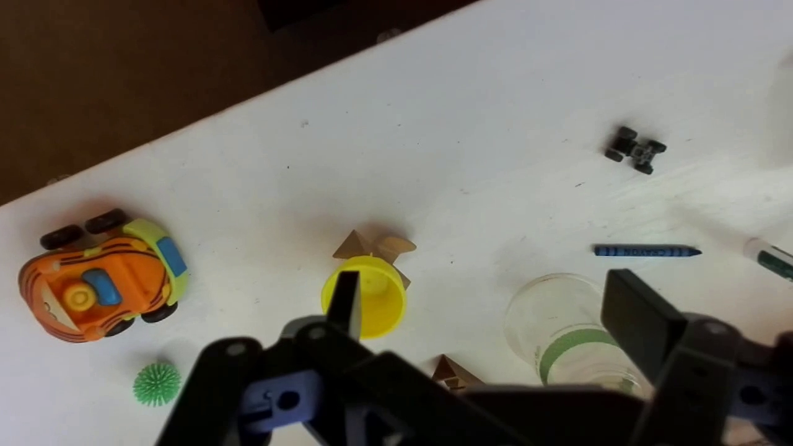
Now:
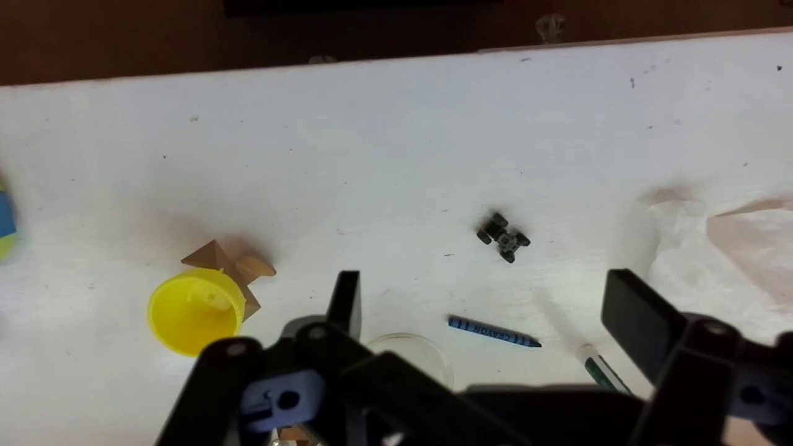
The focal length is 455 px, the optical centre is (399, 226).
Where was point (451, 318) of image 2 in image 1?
[597, 248]
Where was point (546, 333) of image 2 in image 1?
[702, 239]
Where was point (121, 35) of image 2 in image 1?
[184, 82]
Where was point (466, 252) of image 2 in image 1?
[597, 176]
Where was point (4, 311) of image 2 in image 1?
[193, 339]
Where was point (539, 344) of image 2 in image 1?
[698, 251]
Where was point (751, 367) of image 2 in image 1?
on the gripper
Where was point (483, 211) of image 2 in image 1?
[607, 129]
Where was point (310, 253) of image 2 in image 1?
[441, 219]
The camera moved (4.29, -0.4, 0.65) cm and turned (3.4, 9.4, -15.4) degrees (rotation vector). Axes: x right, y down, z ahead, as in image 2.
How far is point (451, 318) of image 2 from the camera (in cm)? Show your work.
Same point in image 1: (597, 248)
Lens distortion: small
With the camera's turn undone = (597, 248) rotated by (-3.4, -9.4, 15.4) degrees = (500, 313)
Shift in x = 500 − 451 = 49 px
Pixels from centre = 500 − 399 = 101 px
Depth = (focal length × move right − pixels from centre × move ahead) / shift = (455 × 4.29 − 101 × 0.65) / 49 = (1951.95 − 65.65) / 49 = 1886.3 / 49 = 38.5 cm
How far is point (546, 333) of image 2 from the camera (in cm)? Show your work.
Same point in image 1: (702, 239)
Lens distortion: small
With the camera's turn undone = (702, 239) rotated by (-3.4, -9.4, 15.4) degrees = (591, 328)
Shift in x = 591 − 546 = 45 px
Pixels from centre = 591 − 399 = 192 px
Depth = (focal length × move right − pixels from centre × move ahead) / shift = (455 × 4.29 − 192 × 0.65) / 45 = (1951.95 − 124.8) / 45 = 1827.15 / 45 = 40.6 cm
